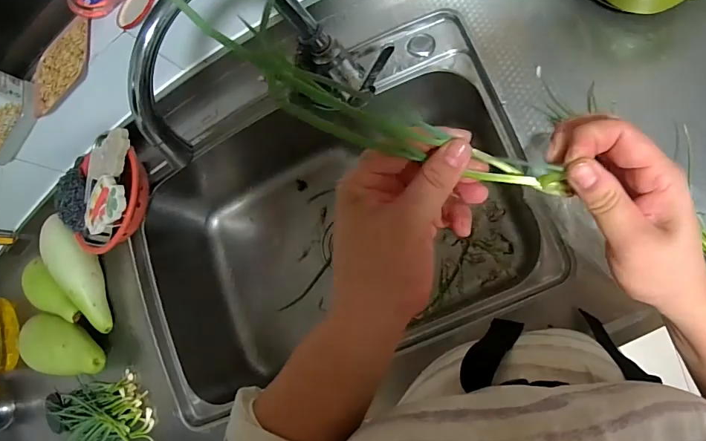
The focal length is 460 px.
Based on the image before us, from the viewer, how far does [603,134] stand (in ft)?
0.662

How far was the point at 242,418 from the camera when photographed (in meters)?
0.303

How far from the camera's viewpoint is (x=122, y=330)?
0.734 meters

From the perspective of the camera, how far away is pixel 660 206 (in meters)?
0.193

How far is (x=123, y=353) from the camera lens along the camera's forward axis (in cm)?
72.3

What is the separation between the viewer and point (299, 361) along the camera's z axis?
0.281m
